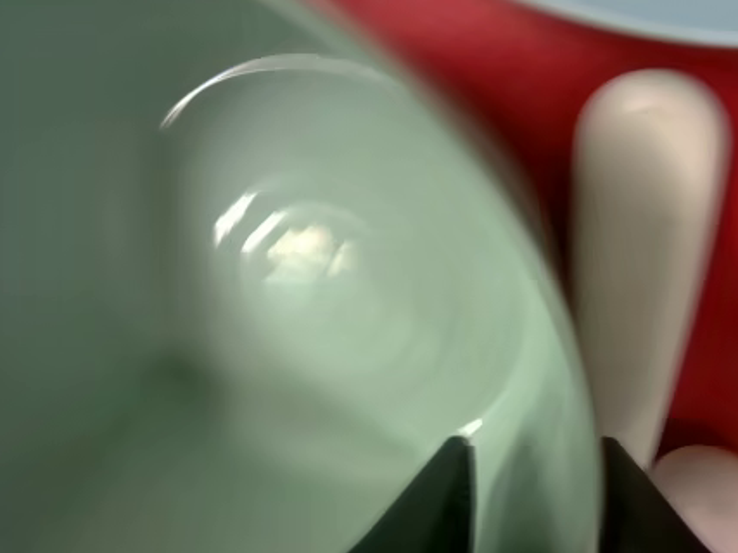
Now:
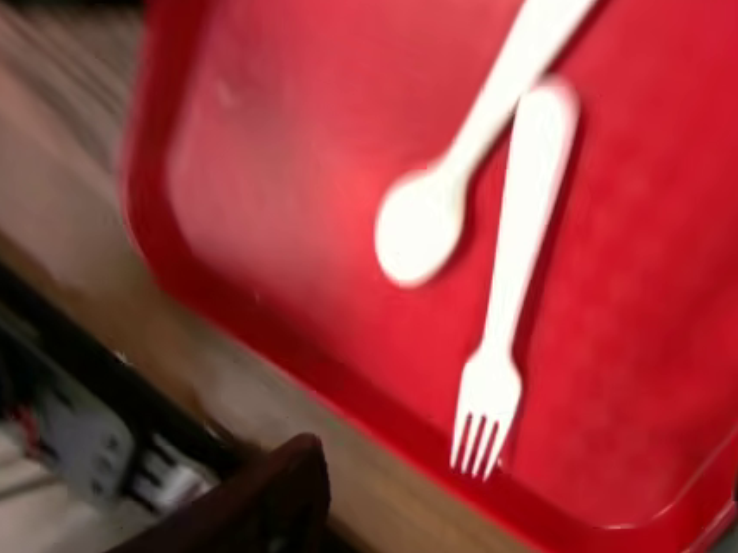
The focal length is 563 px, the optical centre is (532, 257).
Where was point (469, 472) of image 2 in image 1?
out of view
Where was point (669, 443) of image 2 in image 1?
out of view
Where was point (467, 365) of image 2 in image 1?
out of view
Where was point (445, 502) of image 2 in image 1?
out of view
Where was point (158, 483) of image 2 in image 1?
out of view
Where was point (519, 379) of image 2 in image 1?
out of view
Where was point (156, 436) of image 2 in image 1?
out of view
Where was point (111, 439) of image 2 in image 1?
out of view
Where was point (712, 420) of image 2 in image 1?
out of view
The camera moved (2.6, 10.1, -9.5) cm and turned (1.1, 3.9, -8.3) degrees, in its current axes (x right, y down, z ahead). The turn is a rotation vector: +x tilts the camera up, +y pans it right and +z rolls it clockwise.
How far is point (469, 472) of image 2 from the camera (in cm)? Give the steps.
Same point in image 1: out of view, so can't triangulate
Depth ≈ 25.1 cm
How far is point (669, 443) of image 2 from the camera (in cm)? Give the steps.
Same point in image 1: out of view, so can't triangulate
Depth ≈ 22.3 cm
